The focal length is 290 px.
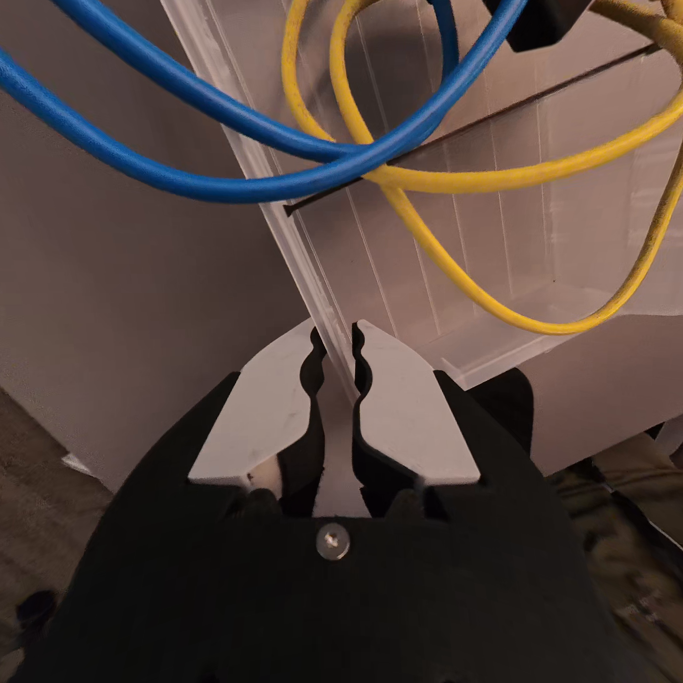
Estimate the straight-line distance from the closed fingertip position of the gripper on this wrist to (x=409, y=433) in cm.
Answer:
8.0

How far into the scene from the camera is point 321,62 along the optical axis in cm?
15.5

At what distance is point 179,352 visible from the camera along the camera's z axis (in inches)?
7.68

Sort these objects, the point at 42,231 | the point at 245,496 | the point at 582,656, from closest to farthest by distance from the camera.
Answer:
1. the point at 582,656
2. the point at 245,496
3. the point at 42,231

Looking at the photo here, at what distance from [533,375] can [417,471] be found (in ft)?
0.902

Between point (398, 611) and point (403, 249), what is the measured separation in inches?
7.64

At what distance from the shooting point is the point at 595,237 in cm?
20.9

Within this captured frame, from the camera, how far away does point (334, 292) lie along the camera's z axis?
0.662 ft

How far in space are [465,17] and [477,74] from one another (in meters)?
0.140

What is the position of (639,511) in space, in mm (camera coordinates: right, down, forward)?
(404, 231, 389)

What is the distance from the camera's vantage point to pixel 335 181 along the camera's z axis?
0.264 feet

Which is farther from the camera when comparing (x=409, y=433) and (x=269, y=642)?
(x=409, y=433)

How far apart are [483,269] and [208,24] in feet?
0.705

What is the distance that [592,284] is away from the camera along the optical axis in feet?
0.730

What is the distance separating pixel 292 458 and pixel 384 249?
0.540 feet

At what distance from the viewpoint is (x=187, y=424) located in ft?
0.251

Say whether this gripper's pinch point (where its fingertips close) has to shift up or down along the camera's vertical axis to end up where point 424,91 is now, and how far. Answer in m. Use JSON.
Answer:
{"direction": "up", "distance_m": 0.140}

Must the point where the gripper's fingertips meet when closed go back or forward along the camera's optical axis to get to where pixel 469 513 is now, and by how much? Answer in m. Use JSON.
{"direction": "back", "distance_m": 0.087}

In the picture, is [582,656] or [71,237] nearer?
[582,656]

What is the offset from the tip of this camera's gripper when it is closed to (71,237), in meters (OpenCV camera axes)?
(-0.149, -0.048, 0.014)

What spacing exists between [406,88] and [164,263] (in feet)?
0.581

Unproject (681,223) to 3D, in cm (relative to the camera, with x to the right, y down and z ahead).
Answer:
(20.5, -7.1, 17.3)

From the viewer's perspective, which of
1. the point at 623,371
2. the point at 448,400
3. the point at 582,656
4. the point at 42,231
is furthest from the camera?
the point at 623,371

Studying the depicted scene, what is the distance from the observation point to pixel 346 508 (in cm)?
28.9

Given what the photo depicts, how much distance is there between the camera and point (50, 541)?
3.462ft

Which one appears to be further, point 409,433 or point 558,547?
point 409,433

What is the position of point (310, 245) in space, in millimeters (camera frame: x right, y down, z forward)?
(-20, -62, 187)
